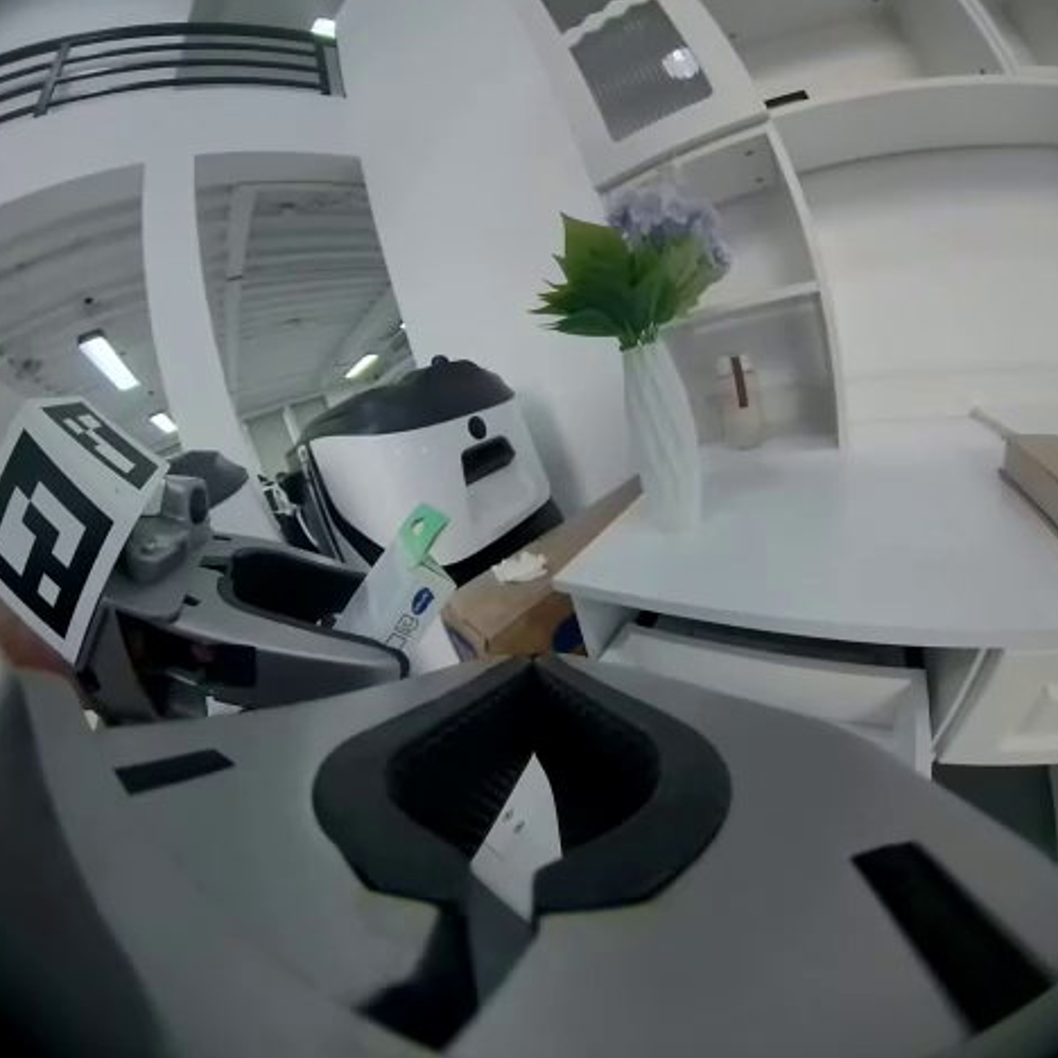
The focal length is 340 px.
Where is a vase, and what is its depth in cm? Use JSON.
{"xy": [656, 403], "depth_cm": 33.1}
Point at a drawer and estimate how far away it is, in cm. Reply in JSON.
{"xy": [812, 683], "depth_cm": 26.4}
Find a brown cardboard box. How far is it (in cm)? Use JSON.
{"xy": [491, 616], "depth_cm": 46.8}
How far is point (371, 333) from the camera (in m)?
4.013
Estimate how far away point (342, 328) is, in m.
3.709
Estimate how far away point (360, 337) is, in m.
4.028
